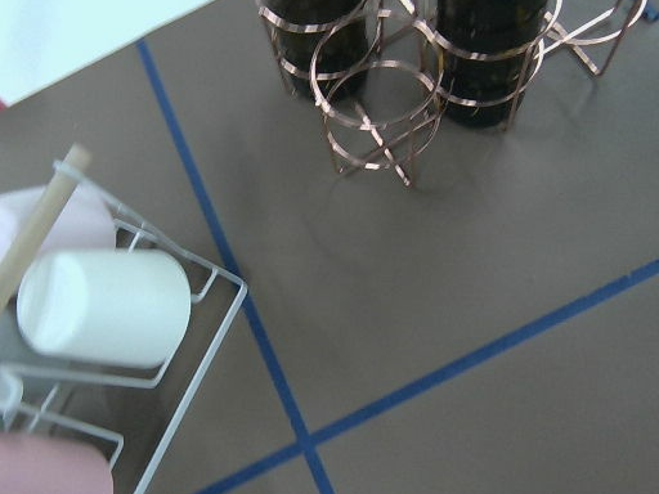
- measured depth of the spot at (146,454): 474 millimeters
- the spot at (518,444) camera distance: 439 millimeters
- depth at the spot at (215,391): 485 millimeters
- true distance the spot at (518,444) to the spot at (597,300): 127 millimeters
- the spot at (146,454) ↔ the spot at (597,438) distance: 344 millimeters
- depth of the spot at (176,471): 467 millimeters
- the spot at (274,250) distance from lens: 522 millimeters
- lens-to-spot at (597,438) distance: 433 millimeters
